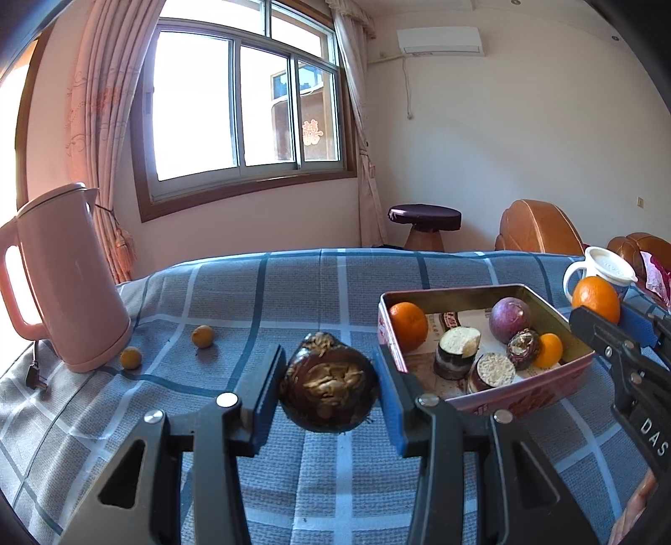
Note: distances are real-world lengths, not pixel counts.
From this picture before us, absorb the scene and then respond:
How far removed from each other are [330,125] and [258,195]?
1.119 meters

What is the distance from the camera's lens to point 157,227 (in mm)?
896

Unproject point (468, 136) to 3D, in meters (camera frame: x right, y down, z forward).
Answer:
(1.253, -1.337, 1.745)

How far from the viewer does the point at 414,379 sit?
90 mm

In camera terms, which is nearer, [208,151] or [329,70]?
[208,151]

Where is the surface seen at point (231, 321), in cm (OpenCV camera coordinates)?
(-11.7, 4.2, 29.4)

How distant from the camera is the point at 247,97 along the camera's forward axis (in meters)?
1.175

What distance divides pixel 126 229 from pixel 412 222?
1.796m

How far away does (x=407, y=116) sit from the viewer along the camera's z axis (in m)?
1.948

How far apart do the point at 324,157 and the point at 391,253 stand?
190.6 centimetres

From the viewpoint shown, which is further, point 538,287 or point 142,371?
point 538,287

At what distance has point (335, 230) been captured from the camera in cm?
206.2

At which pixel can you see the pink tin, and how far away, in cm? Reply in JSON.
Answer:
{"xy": [520, 403], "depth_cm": 13.8}

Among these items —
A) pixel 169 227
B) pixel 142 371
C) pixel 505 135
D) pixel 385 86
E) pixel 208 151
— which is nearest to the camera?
pixel 142 371

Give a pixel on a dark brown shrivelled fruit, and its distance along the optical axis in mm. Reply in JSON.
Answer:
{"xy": [328, 388], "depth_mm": 92}

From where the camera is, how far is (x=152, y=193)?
2.868 feet

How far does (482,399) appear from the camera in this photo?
0.132 meters

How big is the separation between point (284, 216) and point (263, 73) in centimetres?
102.0

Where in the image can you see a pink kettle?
(63, 276)

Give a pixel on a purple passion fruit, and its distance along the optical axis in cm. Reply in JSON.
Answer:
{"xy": [511, 314], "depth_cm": 21.1}

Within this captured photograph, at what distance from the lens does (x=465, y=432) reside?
6.3 cm
